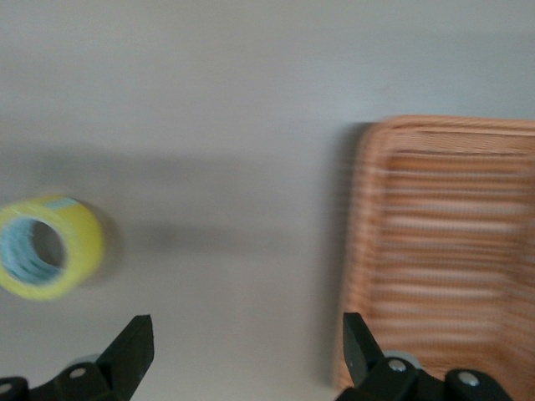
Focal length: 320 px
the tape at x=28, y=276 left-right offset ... 0.262 meters left.
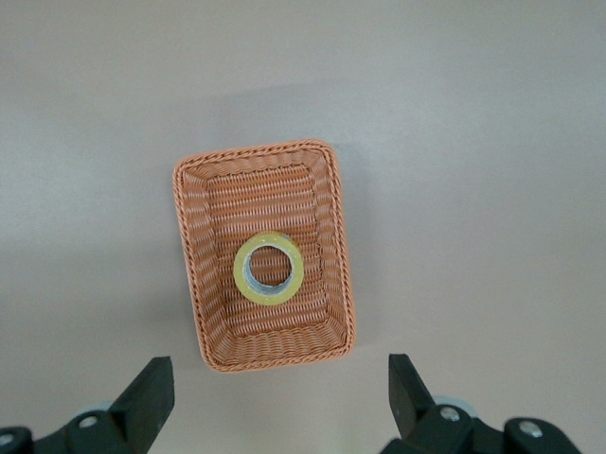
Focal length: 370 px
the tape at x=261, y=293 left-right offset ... 0.054 meters left.
